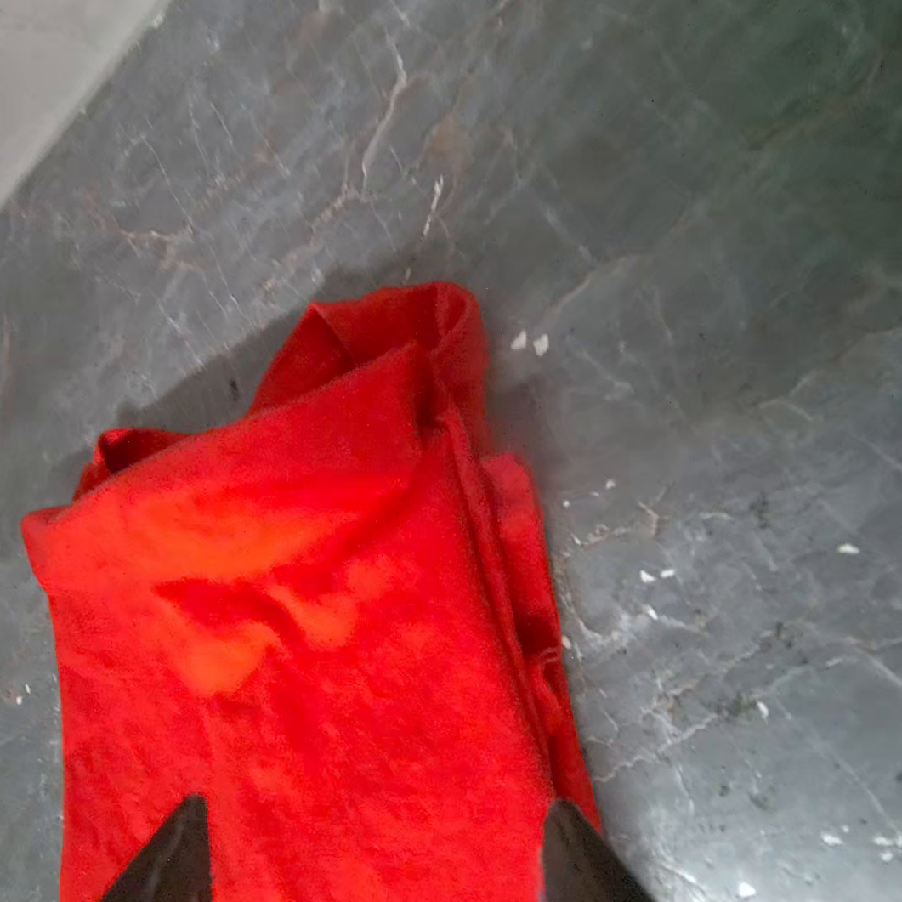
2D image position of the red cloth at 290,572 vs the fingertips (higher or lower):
Higher.
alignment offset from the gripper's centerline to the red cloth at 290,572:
Left: 30mm, then down: 25mm.
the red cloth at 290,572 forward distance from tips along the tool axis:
107mm.
